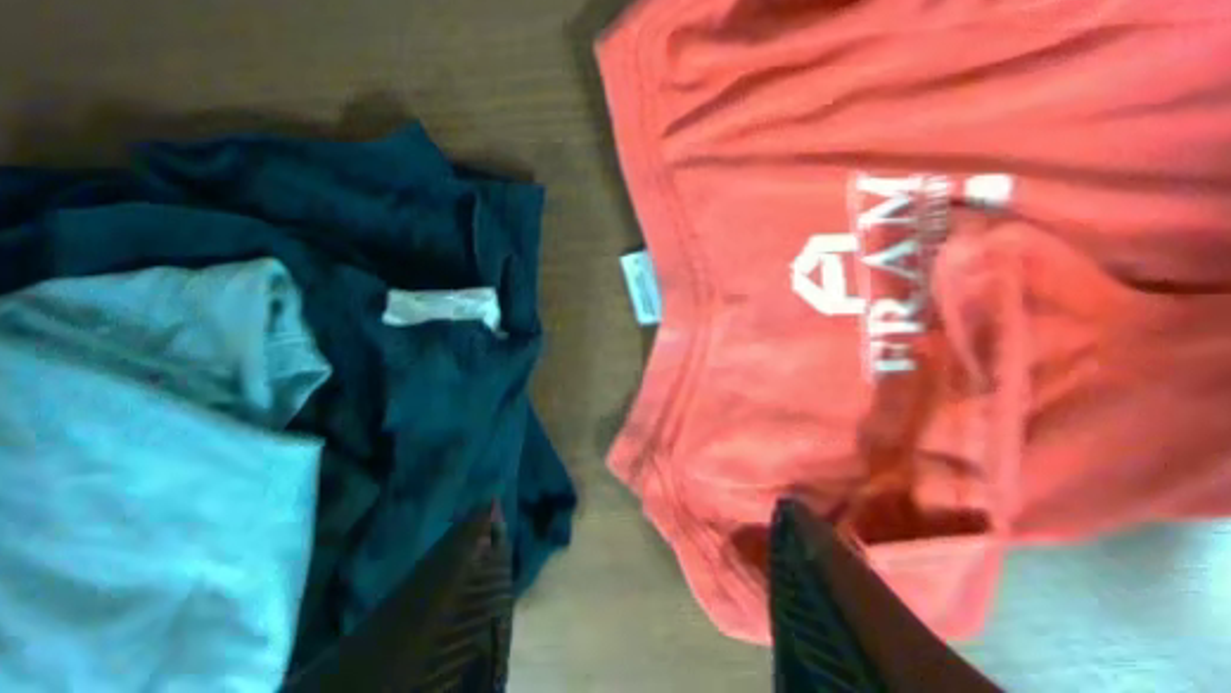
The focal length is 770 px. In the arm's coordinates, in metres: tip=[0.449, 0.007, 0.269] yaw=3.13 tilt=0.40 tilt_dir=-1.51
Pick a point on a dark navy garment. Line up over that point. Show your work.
Dark navy garment: pixel (366, 214)
Going straight down, the gripper lands at: (660, 309)
Offset right in the picture: about -0.132 m
Offset up in the picture: about 0.042 m
Picture right, in the arm's axes = (cos(yaw), sin(yaw)) = (cos(3.13), sin(3.13)) = (-1.000, 0.012)
Picture up, in the arm's axes = (-sin(yaw), cos(yaw)) = (-0.012, -1.000)
Move = offset right * picture right + offset up * picture up = -0.132 * (-1.000, 0.012) + 0.042 * (-0.012, -1.000) = (0.131, -0.044) m
New position = tip + move = (0.449, 0.007) + (0.131, -0.044) = (0.580, -0.037) m
Length of the move = sqrt(0.131^2 + (-0.044)^2) = 0.138 m
Lined up to begin with (within 0.02 m)? 0.138 >= 0.02, so no
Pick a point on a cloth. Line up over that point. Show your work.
Cloth: pixel (103, 492)
Going straight down, the gripper lands at: (660, 309)
Offset right in the picture: about -0.205 m
Offset up in the picture: about -0.062 m
Picture right, in the arm's axes = (cos(yaw), sin(yaw)) = (cos(3.13), sin(3.13)) = (-1.000, 0.012)
Picture up, in the arm's axes = (-sin(yaw), cos(yaw)) = (-0.012, -1.000)
Move = offset right * picture right + offset up * picture up = -0.205 * (-1.000, 0.012) + (-0.062) * (-0.012, -1.000) = (0.206, 0.060) m
New position = tip + move = (0.449, 0.007) + (0.206, 0.060) = (0.655, 0.067) m
Length of the move = sqrt(0.206^2 + 0.060^2) = 0.215 m
Lined up to begin with (within 0.02 m)? 0.215 >= 0.02, so no
